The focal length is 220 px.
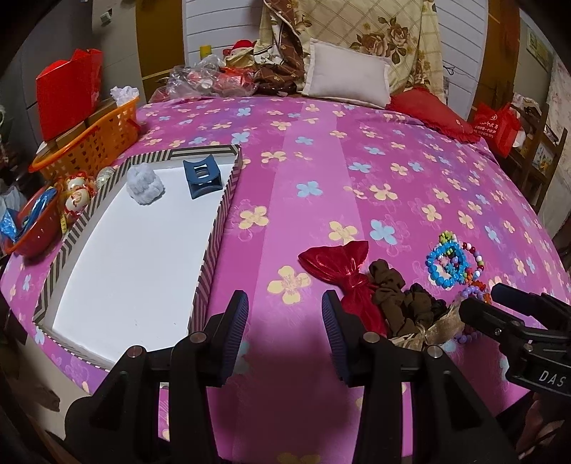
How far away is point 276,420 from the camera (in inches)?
5.00

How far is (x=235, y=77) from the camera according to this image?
2.398 feet

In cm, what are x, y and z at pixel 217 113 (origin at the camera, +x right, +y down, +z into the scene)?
(-19.7, -36.1, 53.2)

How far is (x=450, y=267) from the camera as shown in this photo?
0.693 ft

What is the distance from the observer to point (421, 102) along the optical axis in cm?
64.3

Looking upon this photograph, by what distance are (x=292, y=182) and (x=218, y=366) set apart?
27.8cm

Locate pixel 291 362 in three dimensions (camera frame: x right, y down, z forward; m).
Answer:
(0.004, 0.100, 0.160)

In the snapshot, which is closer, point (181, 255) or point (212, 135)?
point (181, 255)

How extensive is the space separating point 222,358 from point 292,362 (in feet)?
0.36

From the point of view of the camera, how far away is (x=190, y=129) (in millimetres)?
462

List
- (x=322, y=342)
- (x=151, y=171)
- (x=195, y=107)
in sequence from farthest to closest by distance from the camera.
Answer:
(x=195, y=107) > (x=151, y=171) > (x=322, y=342)

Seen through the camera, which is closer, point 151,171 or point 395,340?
point 395,340

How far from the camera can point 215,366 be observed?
0.07 meters

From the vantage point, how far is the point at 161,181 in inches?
12.19

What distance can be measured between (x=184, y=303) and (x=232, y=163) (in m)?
0.24

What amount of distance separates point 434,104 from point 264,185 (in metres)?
0.87

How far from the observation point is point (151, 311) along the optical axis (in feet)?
0.58

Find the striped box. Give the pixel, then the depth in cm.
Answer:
[214,228], 20.1 cm
